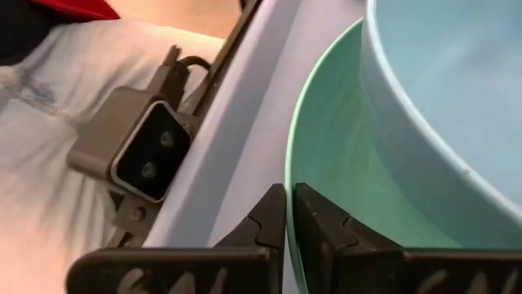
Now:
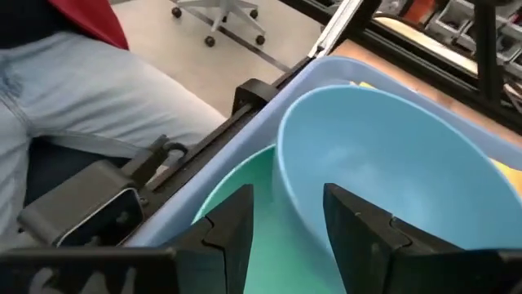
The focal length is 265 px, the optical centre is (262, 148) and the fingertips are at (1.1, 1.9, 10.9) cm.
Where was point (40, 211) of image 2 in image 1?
[82, 150]
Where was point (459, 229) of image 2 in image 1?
out of view
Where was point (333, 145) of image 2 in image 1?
out of view
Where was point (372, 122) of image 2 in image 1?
out of view
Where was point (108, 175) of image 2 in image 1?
[133, 97]
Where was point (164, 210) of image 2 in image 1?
[205, 125]
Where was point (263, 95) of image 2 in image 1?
out of view
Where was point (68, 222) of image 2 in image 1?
[112, 151]
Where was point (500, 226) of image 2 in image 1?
out of view
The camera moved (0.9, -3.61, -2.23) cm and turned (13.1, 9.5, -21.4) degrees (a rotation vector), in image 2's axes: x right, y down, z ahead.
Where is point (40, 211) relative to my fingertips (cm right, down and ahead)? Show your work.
Match in image 1: (82, 150)
Lens distortion: small
With the camera's turn undone = (82, 150) rotated by (-13.1, -9.5, 21.4) degrees = (12, 130)
Parallax in y = 130 - 211 = -81 px
Pixels from centre = 130 - 148 = -18 px
Depth = (focal length * move down - pixels from centre * move ahead) / parallax = (265 * (-3.61) - (-18) * (-2.23)) / (-81) = (-956.65 - 40.14) / (-81) = -996.79 / (-81) = 12.3 cm
Right of the camera ~ -10.5 cm
Down from the camera ~ 3.0 cm
From the fingertips = (right, down, depth) - fingertips = (-10.5, 3.0, 12.3) - (1.1, 1.9, 10.9) = (-11.6, 1.1, 1.4) cm
Is that point where the fingertips would close? no
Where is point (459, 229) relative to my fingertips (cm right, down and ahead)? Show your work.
Match in image 1: out of view, so can't triangulate
Depth by eye ~ 15.7 cm
Right of the camera ~ 11.9 cm
Down from the camera ~ 4.9 cm
From the fingertips = (right, down, depth) - fingertips = (11.9, 4.9, 15.7) - (1.1, 1.9, 10.9) = (10.8, 3.0, 4.8) cm
Is that point where the fingertips would close? no
